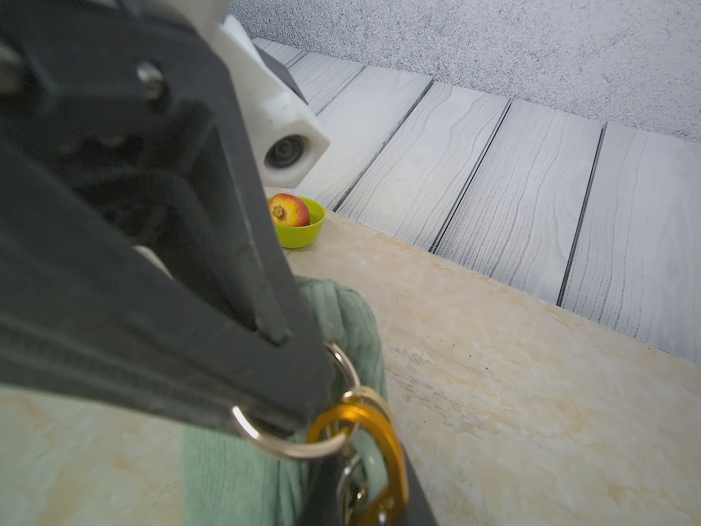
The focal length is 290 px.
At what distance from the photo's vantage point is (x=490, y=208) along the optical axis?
47.1cm

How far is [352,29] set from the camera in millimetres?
484

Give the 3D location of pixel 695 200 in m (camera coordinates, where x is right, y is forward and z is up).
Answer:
(0.436, 0.358, 0.074)

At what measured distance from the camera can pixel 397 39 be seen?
1.504ft

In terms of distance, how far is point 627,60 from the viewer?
1.138 feet

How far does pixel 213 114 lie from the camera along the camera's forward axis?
0.201ft

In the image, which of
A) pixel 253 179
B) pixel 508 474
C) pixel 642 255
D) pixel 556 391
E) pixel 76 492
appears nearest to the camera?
pixel 253 179

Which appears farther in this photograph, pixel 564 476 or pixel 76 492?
pixel 564 476

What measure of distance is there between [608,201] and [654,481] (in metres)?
0.314

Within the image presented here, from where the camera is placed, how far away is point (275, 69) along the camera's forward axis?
11.5cm

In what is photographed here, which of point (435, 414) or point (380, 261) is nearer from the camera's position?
point (435, 414)

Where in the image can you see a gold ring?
(292, 448)

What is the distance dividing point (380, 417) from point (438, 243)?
48.7cm

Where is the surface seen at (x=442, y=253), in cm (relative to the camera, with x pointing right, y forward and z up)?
(17.0, 53.5, 1.5)

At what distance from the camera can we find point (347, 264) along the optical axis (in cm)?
45.6

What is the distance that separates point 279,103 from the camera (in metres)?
0.110

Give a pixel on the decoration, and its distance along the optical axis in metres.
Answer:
(383,451), 0.072 metres

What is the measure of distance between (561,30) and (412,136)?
21.4cm

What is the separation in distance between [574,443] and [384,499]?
1.064 ft
